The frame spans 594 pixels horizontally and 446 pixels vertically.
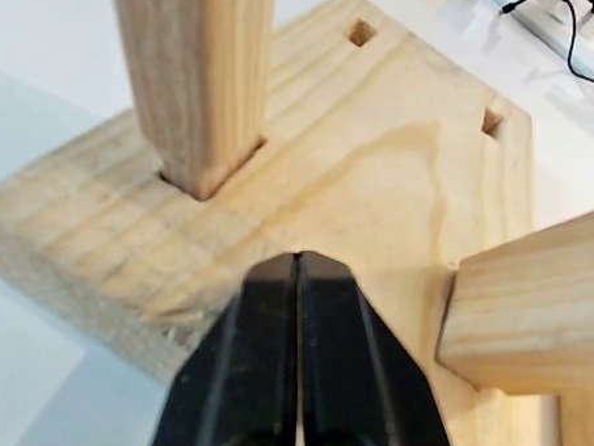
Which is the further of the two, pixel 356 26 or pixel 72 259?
pixel 356 26

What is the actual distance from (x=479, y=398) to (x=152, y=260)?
0.316 feet

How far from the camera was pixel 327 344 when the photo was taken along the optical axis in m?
0.06

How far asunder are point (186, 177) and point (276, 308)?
5.0 centimetres

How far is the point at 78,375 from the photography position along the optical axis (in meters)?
0.10

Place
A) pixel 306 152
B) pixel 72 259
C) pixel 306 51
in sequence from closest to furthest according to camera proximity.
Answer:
pixel 72 259, pixel 306 152, pixel 306 51

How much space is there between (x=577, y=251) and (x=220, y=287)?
0.296 ft

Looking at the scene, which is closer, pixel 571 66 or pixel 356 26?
pixel 356 26

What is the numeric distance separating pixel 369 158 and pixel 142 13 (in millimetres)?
92

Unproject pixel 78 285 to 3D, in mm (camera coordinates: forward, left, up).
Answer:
(89, 50, -14)

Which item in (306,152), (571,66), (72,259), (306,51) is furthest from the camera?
(571,66)

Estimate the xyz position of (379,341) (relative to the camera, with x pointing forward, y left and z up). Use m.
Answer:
(0.065, -0.014, -0.020)

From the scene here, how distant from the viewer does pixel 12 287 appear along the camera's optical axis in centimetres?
10.0

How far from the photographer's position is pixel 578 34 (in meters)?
0.62

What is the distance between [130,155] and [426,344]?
9.9 cm

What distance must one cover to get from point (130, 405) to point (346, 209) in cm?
8.3

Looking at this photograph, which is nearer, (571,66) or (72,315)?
(72,315)

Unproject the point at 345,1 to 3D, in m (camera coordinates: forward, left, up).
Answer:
(0.226, -0.026, 0.119)

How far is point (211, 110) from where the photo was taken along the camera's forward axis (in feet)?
0.28

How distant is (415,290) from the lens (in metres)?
0.12

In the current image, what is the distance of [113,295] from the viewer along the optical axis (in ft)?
0.28

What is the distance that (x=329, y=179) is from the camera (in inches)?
5.24

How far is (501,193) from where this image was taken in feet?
0.55
